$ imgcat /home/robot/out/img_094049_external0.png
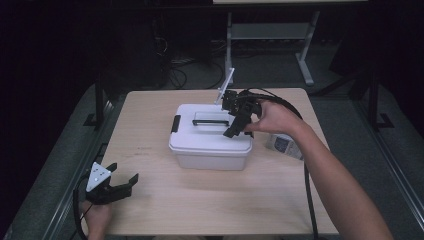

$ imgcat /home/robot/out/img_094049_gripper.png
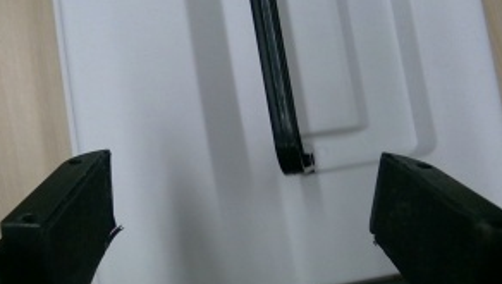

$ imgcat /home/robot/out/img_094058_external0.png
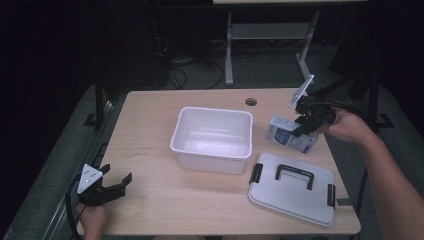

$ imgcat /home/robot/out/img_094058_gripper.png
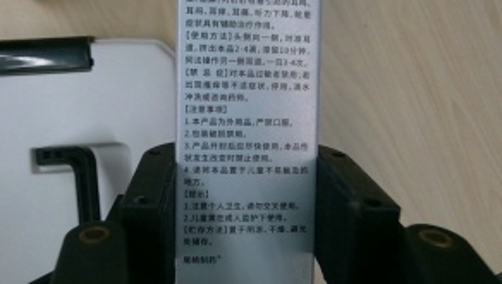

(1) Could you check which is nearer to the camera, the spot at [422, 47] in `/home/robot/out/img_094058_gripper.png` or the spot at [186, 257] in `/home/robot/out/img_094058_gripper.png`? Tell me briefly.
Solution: The spot at [186, 257] in `/home/robot/out/img_094058_gripper.png` is nearer.
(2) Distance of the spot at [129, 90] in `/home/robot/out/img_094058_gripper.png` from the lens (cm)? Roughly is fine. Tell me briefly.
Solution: The camera is 22 centimetres from the spot at [129, 90] in `/home/robot/out/img_094058_gripper.png`.
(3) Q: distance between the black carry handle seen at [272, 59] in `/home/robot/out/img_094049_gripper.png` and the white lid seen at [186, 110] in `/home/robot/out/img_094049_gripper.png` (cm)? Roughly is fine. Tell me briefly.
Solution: The distance is about 4 centimetres.
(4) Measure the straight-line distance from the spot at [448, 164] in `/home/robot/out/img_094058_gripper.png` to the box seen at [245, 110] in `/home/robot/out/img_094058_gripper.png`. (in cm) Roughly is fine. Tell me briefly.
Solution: Roughly 25 centimetres.
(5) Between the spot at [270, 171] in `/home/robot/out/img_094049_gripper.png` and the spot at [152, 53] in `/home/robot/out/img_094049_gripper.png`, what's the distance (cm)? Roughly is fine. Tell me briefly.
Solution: It comes to 7 centimetres.
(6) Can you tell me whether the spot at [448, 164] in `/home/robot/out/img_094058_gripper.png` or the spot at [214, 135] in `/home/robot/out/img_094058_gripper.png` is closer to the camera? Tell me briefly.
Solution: That's the spot at [214, 135] in `/home/robot/out/img_094058_gripper.png`.
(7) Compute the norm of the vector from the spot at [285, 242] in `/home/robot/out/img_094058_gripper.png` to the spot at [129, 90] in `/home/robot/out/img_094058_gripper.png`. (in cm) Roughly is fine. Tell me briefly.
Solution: It's about 16 centimetres.
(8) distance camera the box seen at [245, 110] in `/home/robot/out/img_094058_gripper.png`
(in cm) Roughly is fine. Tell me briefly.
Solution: I'd say 9 centimetres.
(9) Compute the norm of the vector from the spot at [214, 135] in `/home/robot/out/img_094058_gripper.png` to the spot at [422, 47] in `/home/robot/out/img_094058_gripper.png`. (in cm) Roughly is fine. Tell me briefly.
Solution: roughly 25 centimetres
